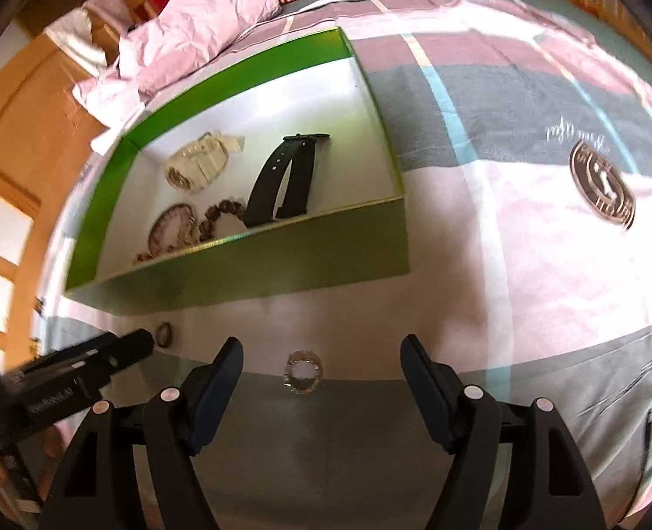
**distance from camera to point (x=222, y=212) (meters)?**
The depth is 0.212 m.

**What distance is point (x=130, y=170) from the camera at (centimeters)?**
Roughly 24.5 cm.

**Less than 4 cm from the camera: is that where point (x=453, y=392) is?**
no

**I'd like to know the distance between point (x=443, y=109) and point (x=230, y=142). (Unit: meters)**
0.197 m or so.

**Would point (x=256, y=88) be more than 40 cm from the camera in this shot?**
no

